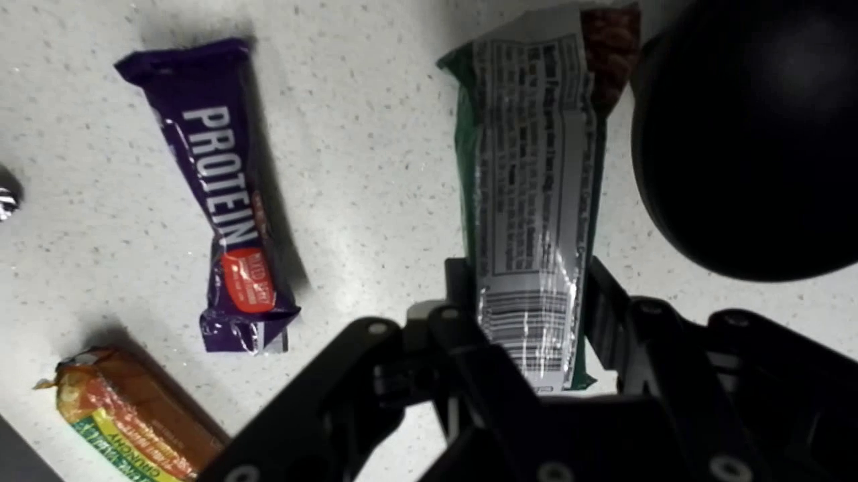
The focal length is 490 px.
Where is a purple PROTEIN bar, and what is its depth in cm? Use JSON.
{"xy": [189, 79], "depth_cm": 19.3}
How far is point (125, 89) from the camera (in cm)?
21.3
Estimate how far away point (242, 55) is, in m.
0.200
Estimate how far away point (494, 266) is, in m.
0.146
